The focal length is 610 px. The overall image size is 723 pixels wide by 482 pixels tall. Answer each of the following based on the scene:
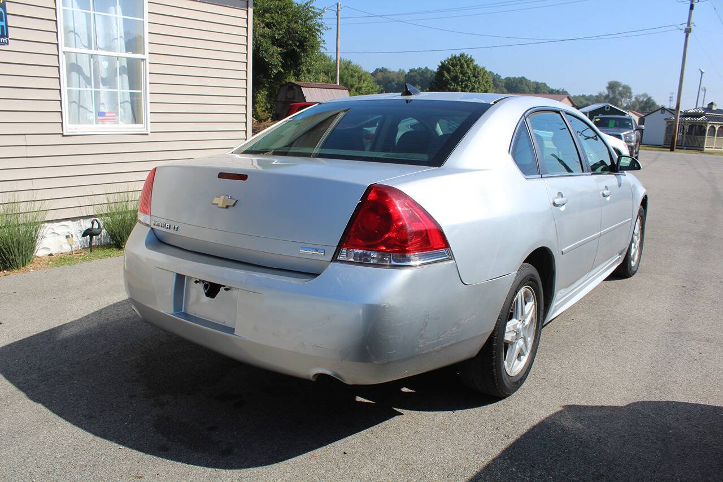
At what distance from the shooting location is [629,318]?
4859mm

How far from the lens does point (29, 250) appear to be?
5914 mm

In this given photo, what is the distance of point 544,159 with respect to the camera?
3.75 meters

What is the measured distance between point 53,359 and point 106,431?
108 cm

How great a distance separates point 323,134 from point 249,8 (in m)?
6.01

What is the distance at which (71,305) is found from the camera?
15.7 feet

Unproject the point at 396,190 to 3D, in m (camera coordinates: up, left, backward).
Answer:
(0.22, -0.15, -2.62)

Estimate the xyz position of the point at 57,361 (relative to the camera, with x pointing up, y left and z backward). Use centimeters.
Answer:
(-74, 186, -372)

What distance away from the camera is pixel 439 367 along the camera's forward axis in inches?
111

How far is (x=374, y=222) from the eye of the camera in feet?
8.46

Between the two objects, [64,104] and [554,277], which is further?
[64,104]

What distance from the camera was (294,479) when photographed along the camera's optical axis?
2.59 m

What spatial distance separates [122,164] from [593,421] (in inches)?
240

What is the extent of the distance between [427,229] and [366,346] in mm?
565

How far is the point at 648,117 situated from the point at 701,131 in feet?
45.6

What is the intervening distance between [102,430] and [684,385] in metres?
3.25

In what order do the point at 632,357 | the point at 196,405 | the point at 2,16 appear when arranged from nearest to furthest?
the point at 196,405
the point at 632,357
the point at 2,16

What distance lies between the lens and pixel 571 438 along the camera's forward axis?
2969 millimetres

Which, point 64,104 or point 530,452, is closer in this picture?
point 530,452

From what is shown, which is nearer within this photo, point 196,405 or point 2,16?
point 196,405

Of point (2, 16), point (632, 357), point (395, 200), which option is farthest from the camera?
point (2, 16)

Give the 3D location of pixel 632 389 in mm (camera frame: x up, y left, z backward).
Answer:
(-866, -1586, -3557)

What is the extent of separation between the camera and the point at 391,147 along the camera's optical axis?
3338 mm
